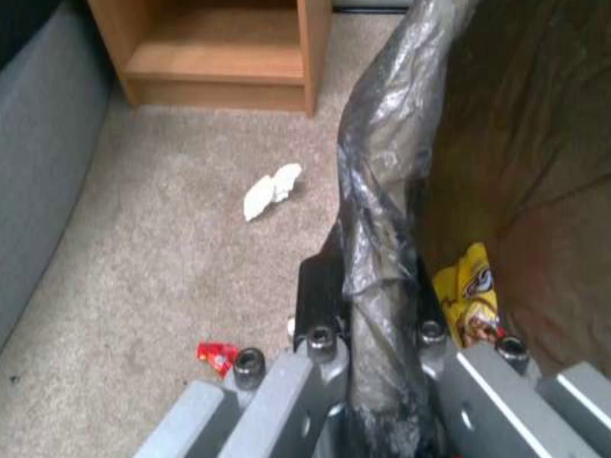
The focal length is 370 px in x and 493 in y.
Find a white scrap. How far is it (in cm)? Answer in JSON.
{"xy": [274, 189], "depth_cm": 65.9}
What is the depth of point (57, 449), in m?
0.470
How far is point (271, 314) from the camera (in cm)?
56.5
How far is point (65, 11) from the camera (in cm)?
62.9
